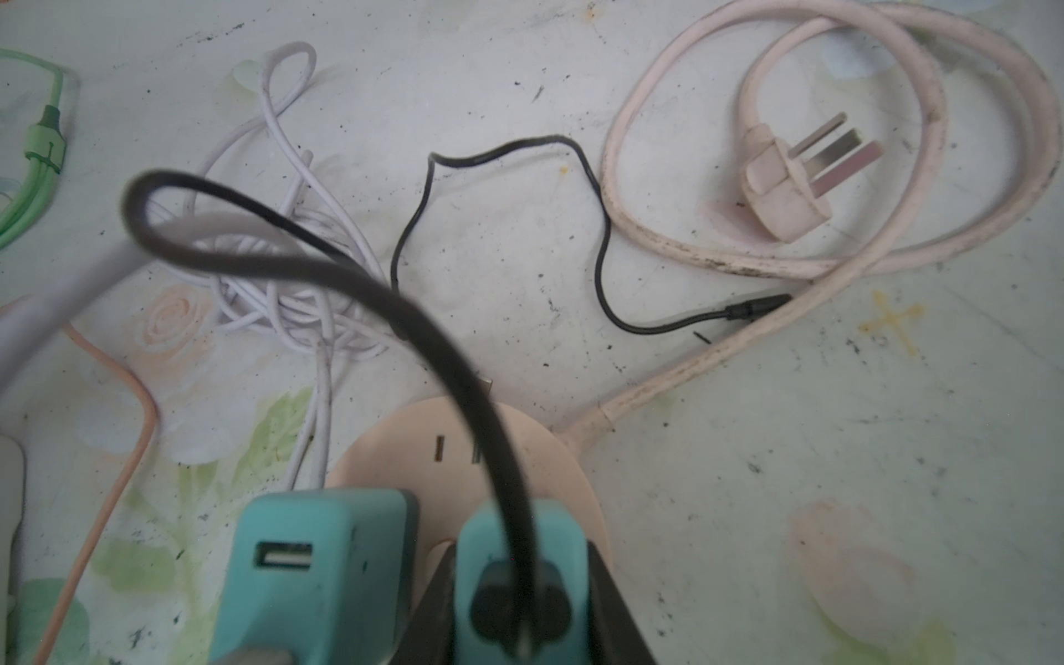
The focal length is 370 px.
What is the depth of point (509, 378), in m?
0.16
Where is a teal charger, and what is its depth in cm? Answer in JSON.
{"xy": [316, 594], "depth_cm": 7.4}
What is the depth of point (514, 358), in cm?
16.1
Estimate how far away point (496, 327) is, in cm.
16.6
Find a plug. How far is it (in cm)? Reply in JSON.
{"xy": [784, 190], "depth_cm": 14.1}
